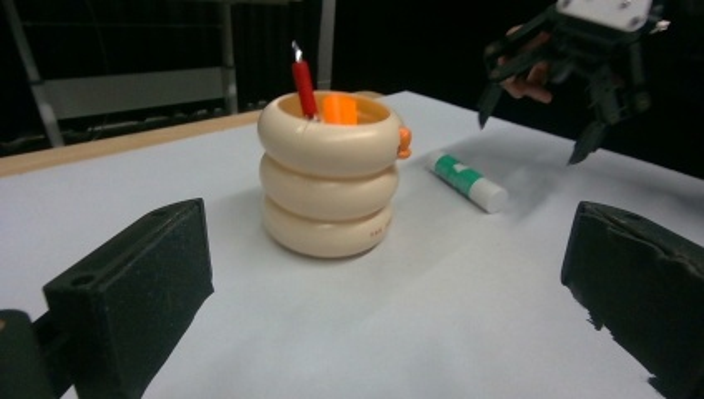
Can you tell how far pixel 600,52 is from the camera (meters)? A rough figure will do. 0.29 meters.
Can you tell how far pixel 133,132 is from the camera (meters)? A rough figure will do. 1.85 meters.
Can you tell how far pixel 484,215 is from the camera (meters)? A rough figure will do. 0.34 meters.
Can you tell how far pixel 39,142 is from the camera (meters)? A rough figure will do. 1.61 meters.
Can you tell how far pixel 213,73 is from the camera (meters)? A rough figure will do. 1.76 meters.
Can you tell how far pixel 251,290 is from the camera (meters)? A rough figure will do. 0.23 meters.
